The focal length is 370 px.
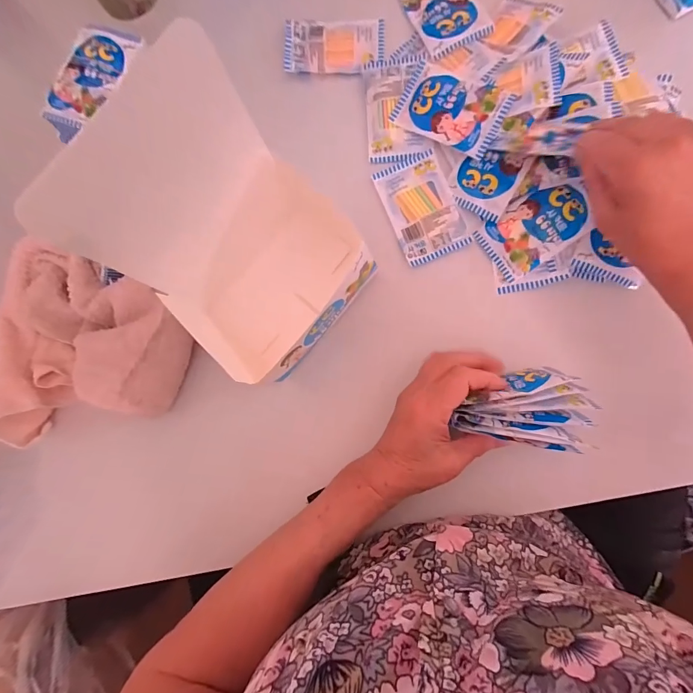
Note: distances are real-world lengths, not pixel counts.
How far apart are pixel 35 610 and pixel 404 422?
0.409m

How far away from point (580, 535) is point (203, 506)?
38.1cm

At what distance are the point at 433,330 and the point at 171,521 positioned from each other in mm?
327

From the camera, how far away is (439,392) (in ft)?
0.900

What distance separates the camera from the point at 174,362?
0.349 m

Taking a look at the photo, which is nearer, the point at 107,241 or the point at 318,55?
the point at 107,241

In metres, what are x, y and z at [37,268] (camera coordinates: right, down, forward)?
(-0.270, -0.068, 0.356)

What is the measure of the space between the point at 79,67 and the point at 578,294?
520 millimetres

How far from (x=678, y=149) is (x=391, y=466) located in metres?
0.287

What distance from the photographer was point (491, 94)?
33.6cm

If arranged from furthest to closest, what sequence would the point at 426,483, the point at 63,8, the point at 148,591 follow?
the point at 63,8
the point at 148,591
the point at 426,483

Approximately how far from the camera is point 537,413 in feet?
0.917

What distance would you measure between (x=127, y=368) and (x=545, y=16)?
50.0 centimetres

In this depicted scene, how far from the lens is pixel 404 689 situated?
0.181m

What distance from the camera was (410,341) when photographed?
1.336ft

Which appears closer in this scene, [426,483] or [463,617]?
[463,617]

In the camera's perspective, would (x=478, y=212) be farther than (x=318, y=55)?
No

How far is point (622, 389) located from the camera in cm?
31.8

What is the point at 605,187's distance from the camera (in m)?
0.251

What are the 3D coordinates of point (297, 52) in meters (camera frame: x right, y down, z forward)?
(-0.047, -0.302, 0.395)

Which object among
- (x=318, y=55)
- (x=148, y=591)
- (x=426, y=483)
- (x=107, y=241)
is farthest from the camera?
(x=148, y=591)

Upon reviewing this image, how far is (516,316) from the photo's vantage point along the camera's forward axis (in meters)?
0.373

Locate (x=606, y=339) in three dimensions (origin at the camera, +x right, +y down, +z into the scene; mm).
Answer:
(247, -6, 328)
